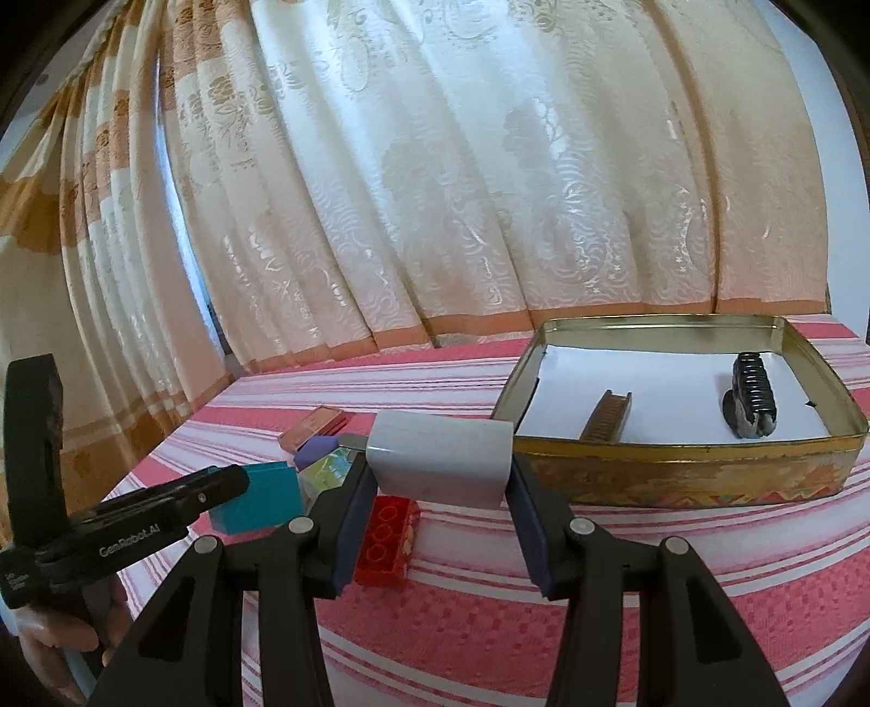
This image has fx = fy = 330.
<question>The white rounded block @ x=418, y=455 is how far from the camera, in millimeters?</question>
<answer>It's roughly 101 mm from the lens.</answer>
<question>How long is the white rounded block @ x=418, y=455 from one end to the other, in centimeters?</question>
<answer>Maybe 4.6 cm.</answer>
